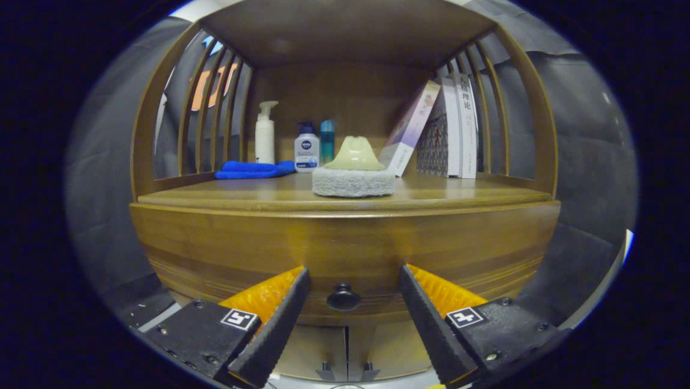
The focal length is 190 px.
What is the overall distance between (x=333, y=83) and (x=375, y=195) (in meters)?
0.438

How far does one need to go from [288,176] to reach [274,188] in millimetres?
157

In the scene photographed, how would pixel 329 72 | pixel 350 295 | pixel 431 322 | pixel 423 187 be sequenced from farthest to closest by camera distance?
pixel 329 72 → pixel 423 187 → pixel 350 295 → pixel 431 322

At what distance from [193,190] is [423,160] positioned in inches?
18.31

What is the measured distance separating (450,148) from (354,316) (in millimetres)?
344

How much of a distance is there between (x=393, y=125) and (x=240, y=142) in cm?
39.9

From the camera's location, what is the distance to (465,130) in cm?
30.4

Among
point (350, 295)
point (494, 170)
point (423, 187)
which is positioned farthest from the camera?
point (494, 170)

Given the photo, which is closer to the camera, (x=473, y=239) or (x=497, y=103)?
(x=473, y=239)

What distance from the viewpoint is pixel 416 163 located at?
478 millimetres

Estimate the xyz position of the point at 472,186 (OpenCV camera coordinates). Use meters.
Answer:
(0.164, -0.012, 0.211)

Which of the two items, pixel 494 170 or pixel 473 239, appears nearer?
pixel 473 239

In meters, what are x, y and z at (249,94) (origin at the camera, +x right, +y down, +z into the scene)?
(-0.264, -0.310, 0.413)

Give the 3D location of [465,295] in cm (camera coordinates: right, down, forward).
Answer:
(7.0, 6.8, 8.2)

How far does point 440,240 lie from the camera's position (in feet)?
0.444

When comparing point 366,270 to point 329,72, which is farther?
point 329,72

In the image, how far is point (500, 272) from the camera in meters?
0.146

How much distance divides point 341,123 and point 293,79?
0.205 meters

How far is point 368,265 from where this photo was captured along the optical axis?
138mm

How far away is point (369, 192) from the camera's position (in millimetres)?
153

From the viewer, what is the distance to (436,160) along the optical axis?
0.370 m

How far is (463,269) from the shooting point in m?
0.142

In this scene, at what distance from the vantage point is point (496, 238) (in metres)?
0.137
